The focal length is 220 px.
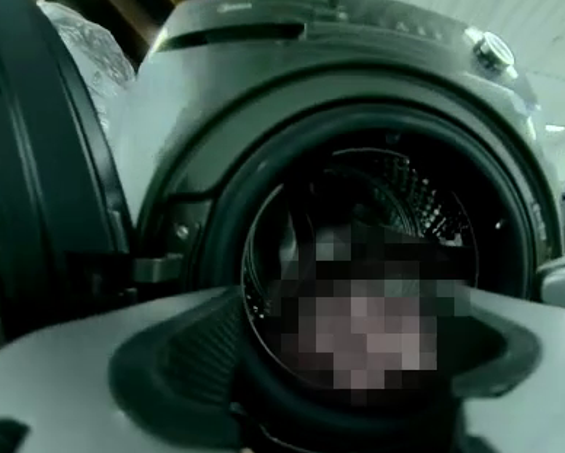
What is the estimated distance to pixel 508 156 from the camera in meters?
0.17

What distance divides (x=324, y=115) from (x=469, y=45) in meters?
0.25

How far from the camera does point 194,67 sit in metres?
0.19

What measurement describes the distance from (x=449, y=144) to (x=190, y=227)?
274 mm

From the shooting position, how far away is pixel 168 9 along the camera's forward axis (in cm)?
90.0

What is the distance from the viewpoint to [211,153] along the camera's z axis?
0.19m

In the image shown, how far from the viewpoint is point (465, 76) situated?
15.9cm

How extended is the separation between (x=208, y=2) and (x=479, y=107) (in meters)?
0.38

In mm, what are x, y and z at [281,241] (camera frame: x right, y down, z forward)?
(-3, 41, 625)

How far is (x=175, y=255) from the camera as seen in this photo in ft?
0.64

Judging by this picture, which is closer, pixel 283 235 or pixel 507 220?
pixel 507 220

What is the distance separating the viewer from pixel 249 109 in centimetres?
18.6

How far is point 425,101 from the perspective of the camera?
17.4 cm

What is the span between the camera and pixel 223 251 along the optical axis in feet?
0.65

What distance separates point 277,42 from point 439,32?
8.49 inches

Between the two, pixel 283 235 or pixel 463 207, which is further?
pixel 283 235

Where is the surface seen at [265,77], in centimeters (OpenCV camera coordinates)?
(-2.2, -13.5, 17.7)

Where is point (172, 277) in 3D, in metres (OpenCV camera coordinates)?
(-0.091, 0.044, 0.185)

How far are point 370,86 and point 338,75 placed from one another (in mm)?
36

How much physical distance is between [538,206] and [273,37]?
0.39m

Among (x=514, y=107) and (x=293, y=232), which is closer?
(x=514, y=107)
